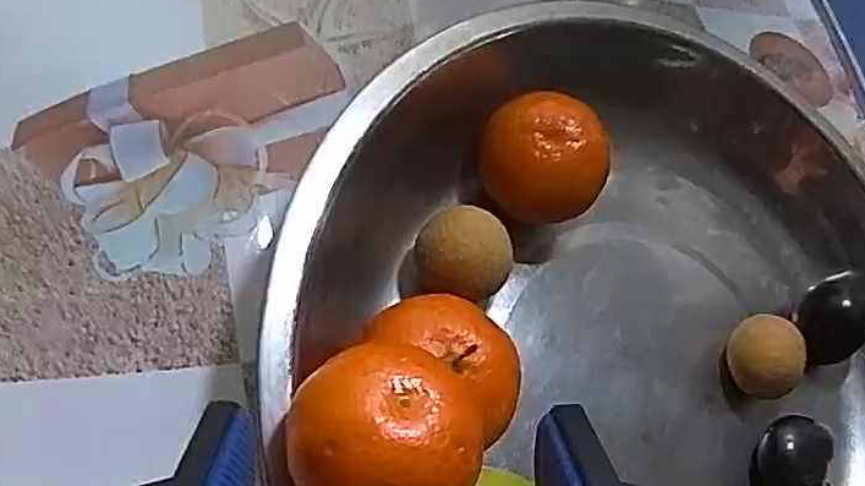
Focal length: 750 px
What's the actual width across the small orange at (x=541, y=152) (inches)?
1.4 inches.
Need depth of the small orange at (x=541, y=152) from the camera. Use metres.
0.194 metres.
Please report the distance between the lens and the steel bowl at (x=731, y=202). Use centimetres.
24.4 centimetres.
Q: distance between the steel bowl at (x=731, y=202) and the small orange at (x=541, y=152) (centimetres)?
9.5 centimetres.
